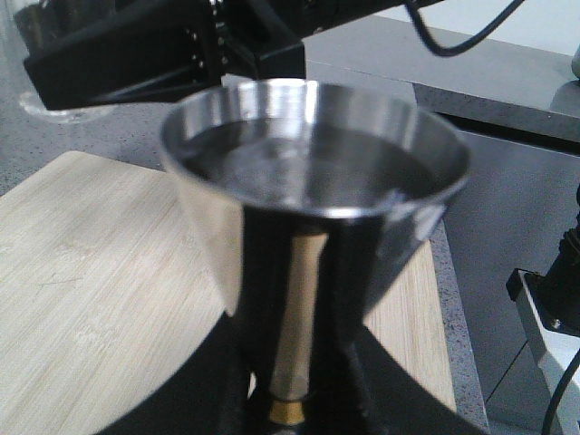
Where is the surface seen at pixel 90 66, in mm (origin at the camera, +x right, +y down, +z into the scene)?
(-79, -52, 178)

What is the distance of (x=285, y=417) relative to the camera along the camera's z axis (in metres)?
0.081

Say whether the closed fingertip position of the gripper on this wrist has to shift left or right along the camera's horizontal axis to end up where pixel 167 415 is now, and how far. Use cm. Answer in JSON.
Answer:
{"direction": "left", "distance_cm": 1.7}

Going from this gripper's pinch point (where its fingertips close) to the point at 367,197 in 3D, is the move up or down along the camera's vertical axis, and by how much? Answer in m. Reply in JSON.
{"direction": "up", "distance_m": 0.033}

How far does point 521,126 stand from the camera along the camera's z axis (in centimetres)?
76.2

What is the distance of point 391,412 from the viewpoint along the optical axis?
0.218 feet

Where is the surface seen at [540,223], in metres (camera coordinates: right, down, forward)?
(0.464, 0.045, 0.838)

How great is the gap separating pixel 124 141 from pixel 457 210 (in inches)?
26.04

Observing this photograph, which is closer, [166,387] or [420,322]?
[166,387]

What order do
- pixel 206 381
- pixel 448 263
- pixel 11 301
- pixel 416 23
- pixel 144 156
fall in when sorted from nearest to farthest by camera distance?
pixel 206 381 < pixel 11 301 < pixel 416 23 < pixel 448 263 < pixel 144 156

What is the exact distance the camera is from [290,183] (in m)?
0.088

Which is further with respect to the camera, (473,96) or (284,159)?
(473,96)

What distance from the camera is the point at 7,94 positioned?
0.444 m

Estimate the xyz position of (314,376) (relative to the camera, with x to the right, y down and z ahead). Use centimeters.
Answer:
(0.4, 3.0, 7.6)

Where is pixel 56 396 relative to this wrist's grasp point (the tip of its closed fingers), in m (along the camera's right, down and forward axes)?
(-0.093, 0.046, 0.065)

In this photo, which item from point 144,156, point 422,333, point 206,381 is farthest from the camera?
point 144,156

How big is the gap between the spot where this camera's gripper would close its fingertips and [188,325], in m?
0.121

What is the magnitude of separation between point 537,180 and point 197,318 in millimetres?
756

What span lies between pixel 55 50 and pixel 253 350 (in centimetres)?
15.1

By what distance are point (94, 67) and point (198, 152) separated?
0.412 ft

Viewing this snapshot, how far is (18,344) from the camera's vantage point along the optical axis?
0.197 m

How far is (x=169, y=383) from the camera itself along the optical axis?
0.225 ft

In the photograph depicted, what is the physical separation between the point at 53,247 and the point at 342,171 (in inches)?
8.61

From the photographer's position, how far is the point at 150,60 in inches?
7.37

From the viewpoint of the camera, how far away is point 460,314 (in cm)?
30.5

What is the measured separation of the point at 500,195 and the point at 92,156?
72.6cm
